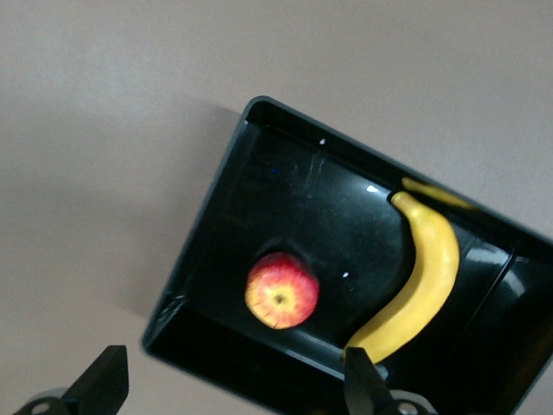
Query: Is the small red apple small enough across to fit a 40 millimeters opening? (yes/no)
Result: no
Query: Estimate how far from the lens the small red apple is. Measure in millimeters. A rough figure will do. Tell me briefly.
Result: The camera is 341 millimeters from the small red apple.
